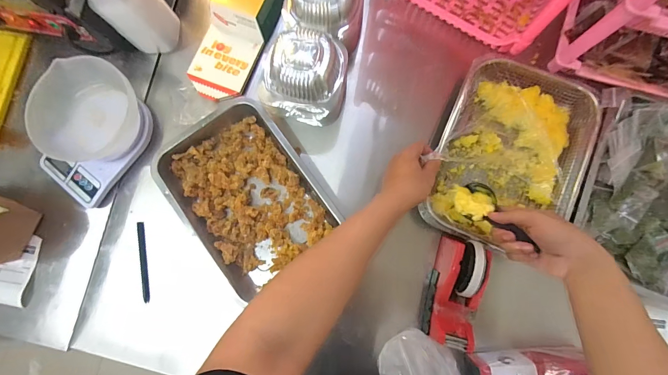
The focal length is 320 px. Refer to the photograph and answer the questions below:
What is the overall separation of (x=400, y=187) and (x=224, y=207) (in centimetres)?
30.3

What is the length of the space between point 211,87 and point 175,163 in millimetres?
151

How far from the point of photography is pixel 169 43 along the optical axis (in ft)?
1.952

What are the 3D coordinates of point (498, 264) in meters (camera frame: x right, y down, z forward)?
(0.352, 0.165, 0.688)

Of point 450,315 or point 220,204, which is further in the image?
point 220,204

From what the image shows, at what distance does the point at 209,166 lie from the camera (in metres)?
0.556

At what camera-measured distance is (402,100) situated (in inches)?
28.16

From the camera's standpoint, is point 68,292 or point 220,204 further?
point 68,292

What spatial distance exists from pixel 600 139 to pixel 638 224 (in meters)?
0.157

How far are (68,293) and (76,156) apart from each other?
31.2 cm

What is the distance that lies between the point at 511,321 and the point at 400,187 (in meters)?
0.456

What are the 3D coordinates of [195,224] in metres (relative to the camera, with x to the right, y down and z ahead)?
(-0.227, 0.061, 0.527)

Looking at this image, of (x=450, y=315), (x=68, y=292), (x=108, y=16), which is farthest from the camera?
(x=68, y=292)

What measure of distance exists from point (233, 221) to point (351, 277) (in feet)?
0.933

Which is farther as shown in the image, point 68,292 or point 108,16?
point 68,292

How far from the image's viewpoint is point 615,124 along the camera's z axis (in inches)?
19.06

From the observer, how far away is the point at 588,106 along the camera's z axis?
0.494m

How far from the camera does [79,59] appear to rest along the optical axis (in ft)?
1.702

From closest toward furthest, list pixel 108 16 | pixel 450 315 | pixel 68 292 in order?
1. pixel 450 315
2. pixel 108 16
3. pixel 68 292

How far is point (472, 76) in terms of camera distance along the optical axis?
1.694ft

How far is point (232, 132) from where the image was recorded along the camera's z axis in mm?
563

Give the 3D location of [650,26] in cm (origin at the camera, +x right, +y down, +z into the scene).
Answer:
(39.8, -20.3, 40.4)

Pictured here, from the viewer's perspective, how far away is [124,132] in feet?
1.782
